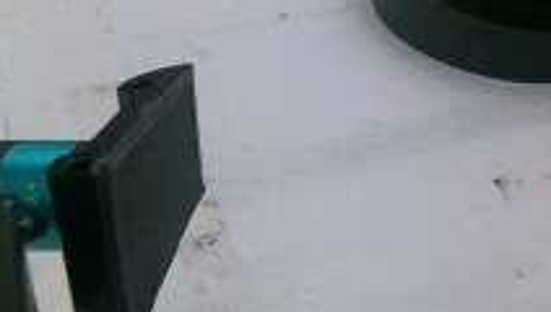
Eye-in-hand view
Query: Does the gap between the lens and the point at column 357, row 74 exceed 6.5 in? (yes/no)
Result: yes
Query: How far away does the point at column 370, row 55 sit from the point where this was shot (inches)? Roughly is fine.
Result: 11 in
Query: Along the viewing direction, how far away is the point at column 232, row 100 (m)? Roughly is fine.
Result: 0.26 m
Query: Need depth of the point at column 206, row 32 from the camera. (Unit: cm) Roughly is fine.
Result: 30 cm
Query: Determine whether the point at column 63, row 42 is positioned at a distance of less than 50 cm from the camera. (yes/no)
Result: yes
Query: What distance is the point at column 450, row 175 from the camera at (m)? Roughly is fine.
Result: 0.23 m
